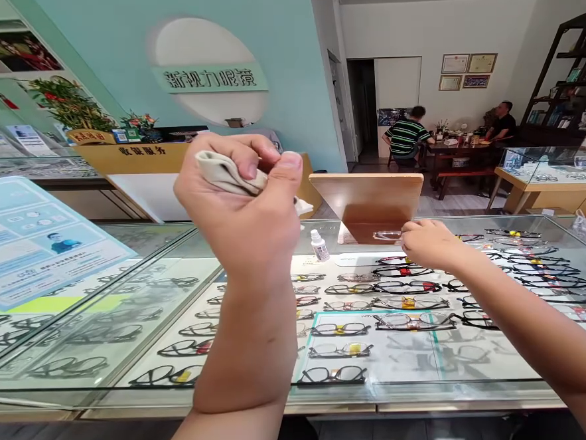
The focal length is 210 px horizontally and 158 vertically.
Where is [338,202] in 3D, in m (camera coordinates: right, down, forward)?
(0.569, -0.310, 2.793)

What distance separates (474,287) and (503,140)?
3.575 m

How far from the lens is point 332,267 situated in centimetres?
76.5

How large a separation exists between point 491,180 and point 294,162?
8.788 feet

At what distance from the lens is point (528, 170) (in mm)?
1084

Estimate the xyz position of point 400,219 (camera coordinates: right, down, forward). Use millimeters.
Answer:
(263, -3, 494)

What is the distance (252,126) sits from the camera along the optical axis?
116.35 inches

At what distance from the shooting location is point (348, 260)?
767 millimetres

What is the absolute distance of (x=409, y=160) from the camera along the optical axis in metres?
2.465

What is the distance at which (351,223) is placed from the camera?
1.825 ft

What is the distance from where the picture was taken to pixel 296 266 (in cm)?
83.4

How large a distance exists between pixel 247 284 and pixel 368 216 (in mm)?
419

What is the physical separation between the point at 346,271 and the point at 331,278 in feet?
0.186

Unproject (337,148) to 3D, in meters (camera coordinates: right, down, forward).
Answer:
(0.531, -1.207, 2.712)

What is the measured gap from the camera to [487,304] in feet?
0.615

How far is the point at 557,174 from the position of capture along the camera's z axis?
3.127 ft
